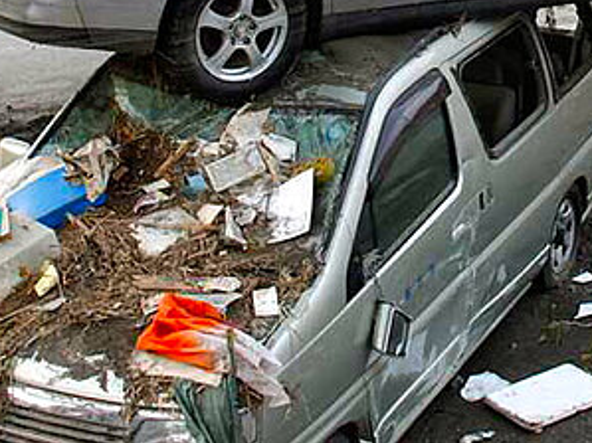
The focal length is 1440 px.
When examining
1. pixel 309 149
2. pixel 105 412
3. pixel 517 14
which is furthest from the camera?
pixel 517 14

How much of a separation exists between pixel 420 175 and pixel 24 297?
165 cm

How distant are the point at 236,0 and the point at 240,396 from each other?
200cm

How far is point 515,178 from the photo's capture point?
259 inches

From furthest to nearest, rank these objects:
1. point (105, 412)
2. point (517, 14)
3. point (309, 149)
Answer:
1. point (517, 14)
2. point (309, 149)
3. point (105, 412)

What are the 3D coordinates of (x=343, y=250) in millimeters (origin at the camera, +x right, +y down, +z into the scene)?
(173, 104, 5268)

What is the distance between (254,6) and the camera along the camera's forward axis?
6109 millimetres

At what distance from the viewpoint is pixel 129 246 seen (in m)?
5.38

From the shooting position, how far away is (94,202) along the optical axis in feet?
18.5

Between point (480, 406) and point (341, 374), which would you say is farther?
point (480, 406)

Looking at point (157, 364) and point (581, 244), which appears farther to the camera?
point (581, 244)

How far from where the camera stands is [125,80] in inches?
247

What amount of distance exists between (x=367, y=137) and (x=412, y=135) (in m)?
0.34

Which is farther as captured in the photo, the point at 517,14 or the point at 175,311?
the point at 517,14

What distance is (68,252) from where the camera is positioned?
5.37 m

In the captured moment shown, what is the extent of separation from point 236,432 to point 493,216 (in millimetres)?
2108

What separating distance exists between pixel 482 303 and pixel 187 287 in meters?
1.76

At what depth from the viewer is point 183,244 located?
538 centimetres

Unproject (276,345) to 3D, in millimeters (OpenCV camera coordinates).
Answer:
(-64, 414, 4907)

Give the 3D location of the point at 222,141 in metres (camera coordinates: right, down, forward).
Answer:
(-0.29, -0.32, 5.73)

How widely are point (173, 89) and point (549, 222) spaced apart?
6.92 feet

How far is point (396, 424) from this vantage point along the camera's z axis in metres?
5.64

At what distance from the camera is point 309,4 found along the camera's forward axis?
6.35 m
